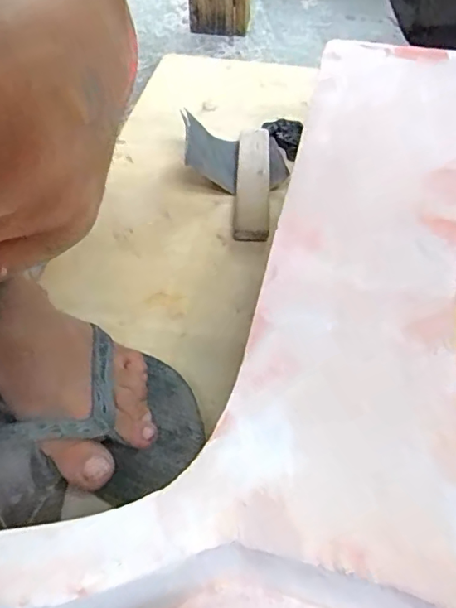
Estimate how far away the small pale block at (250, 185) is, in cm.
61.6
